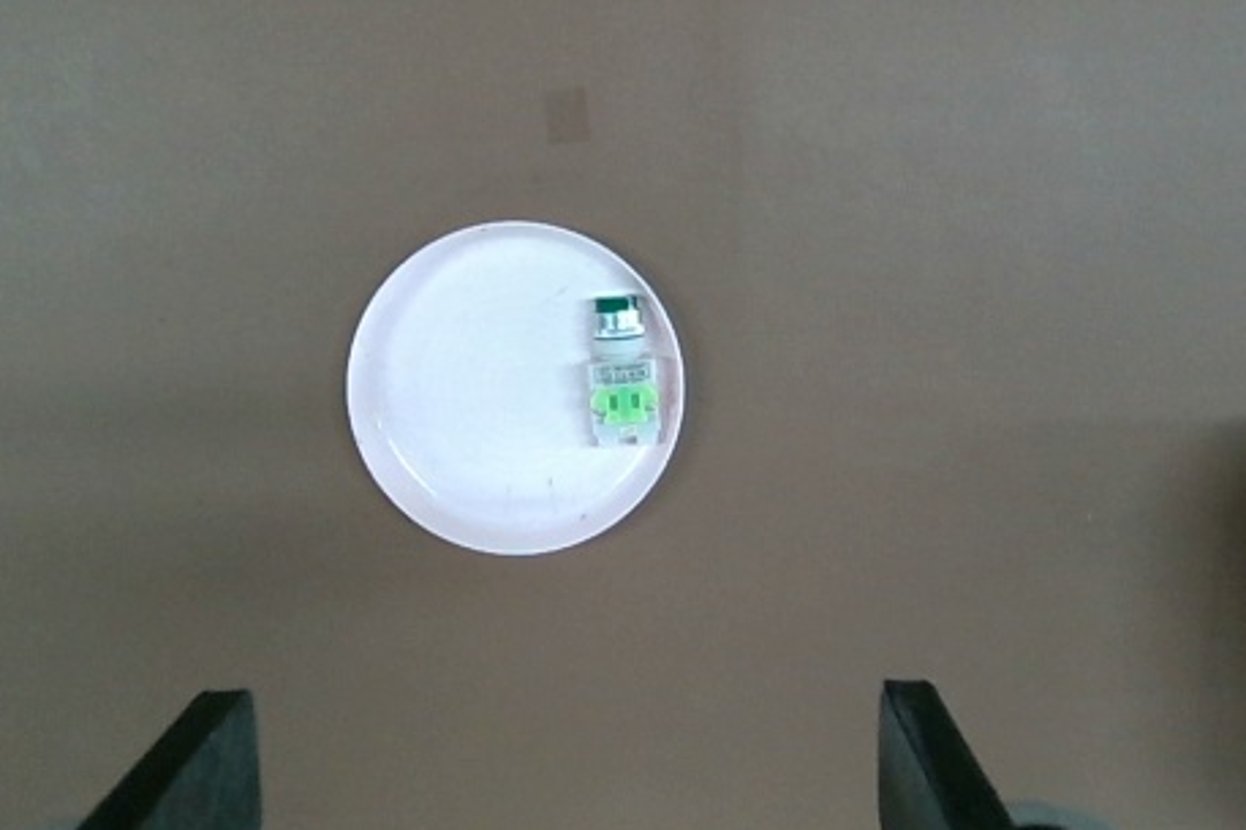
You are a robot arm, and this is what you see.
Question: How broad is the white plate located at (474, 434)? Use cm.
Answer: 18.6

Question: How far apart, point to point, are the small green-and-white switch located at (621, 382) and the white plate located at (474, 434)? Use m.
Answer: 0.091

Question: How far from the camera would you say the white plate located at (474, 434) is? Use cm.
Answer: 59.4

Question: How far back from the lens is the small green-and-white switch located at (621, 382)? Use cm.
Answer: 57.2

